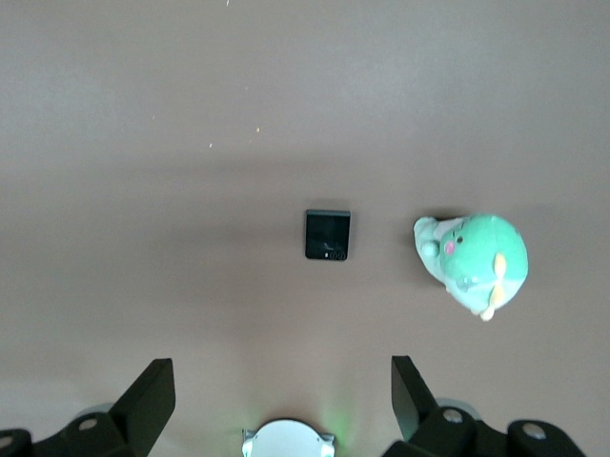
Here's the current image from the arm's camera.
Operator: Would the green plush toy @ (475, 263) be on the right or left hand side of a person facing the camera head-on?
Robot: left
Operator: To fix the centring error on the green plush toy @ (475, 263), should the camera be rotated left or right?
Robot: right
